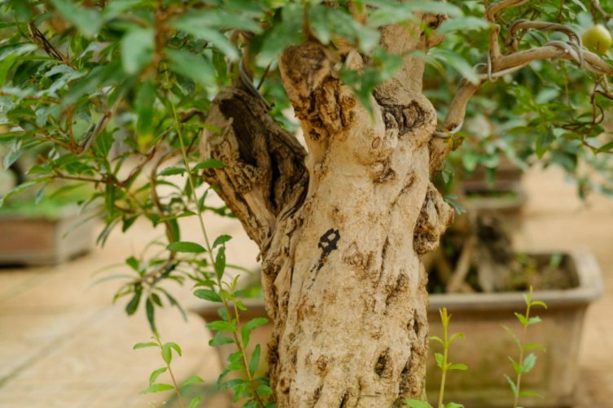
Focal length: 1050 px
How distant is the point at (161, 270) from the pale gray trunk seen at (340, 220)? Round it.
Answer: Roughly 0.3 m in a straight line.
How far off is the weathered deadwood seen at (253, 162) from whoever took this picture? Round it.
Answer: The camera is 1.1 m from the weathered deadwood seen at (253, 162).
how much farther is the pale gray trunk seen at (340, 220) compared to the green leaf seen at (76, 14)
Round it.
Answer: Depth difference is 0.2 m.
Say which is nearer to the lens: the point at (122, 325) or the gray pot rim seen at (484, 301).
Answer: That's the gray pot rim seen at (484, 301).
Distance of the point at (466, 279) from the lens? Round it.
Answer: Maybe 1.7 m.
